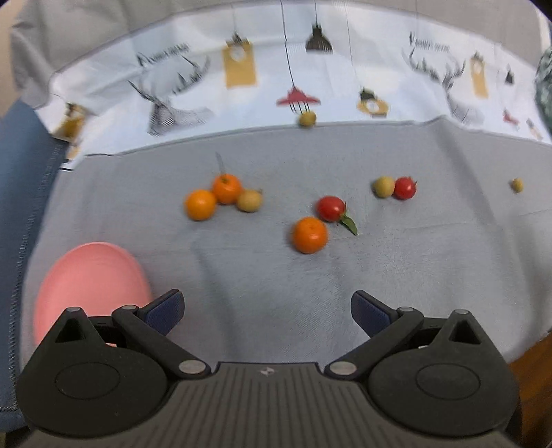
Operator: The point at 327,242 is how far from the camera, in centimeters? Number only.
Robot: 29.7
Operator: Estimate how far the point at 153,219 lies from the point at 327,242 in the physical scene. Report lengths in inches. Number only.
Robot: 9.1
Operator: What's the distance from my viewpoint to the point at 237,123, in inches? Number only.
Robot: 16.0
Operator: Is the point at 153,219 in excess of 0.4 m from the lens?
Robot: Nope
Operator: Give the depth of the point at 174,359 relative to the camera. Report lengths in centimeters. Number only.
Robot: 6.2
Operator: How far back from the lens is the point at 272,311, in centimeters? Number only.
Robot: 25.8
